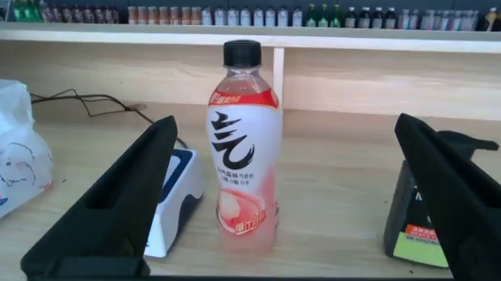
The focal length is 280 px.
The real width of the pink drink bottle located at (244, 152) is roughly 6.0 centimetres.
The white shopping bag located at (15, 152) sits 35.8 centimetres from the camera.
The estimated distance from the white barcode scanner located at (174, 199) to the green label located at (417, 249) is 25.0 centimetres.
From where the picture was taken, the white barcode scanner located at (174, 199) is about 29.6 centimetres away.
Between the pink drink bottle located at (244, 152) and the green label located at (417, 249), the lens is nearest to the pink drink bottle.
